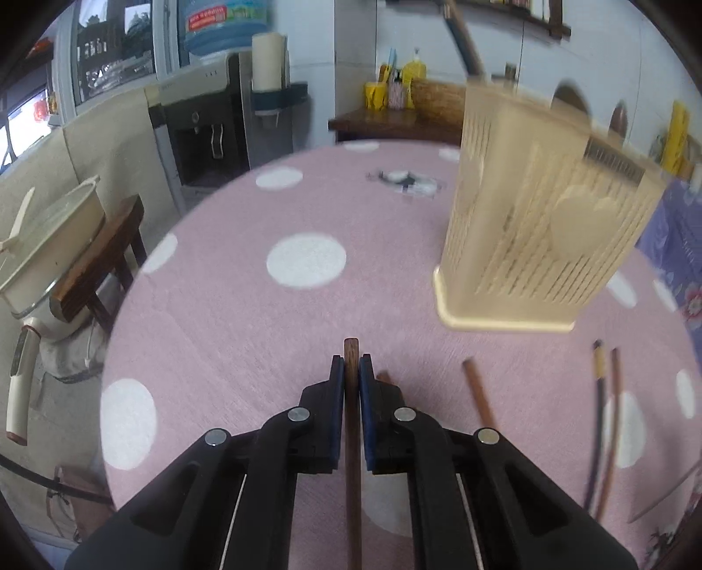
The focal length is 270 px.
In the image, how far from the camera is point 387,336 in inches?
6.94

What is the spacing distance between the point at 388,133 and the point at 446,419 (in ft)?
2.37

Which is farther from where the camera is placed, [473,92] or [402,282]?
[402,282]

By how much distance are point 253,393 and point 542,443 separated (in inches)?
7.24

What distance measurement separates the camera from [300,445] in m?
0.07

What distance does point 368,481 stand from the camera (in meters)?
0.11

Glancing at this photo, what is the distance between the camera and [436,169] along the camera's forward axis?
1.260ft

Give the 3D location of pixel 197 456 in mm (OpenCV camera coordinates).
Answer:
(-42, 44, 54)

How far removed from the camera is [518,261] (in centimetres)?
13.4

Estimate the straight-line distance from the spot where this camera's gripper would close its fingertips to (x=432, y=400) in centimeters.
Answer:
5.7

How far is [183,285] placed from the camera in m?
0.21

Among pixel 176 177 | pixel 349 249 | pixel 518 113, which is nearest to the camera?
pixel 518 113

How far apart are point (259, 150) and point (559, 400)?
836mm

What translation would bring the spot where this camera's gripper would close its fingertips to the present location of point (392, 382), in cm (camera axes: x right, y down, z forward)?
(2.4, 1.8, 2.3)

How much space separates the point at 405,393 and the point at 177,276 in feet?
0.72

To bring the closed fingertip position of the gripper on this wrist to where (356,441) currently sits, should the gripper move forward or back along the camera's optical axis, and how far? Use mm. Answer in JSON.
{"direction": "back", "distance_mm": 26}

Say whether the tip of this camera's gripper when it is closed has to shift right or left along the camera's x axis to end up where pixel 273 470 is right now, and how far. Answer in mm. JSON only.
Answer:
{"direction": "left", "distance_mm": 19}

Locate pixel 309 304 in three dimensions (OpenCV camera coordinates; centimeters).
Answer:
(-3.0, 0.7, 19.5)

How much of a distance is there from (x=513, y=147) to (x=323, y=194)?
0.835 ft

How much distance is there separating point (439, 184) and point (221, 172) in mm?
654

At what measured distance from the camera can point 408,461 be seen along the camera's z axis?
62 mm

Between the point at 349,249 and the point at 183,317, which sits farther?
the point at 349,249

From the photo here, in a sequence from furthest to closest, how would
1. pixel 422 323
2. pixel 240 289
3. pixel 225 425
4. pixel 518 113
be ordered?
pixel 240 289 → pixel 422 323 → pixel 225 425 → pixel 518 113

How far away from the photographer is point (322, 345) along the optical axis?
17.1cm

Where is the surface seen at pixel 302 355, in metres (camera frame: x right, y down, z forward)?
(-0.031, 0.039, 0.166)

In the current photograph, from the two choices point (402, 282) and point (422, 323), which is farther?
point (402, 282)

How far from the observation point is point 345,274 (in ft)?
0.71
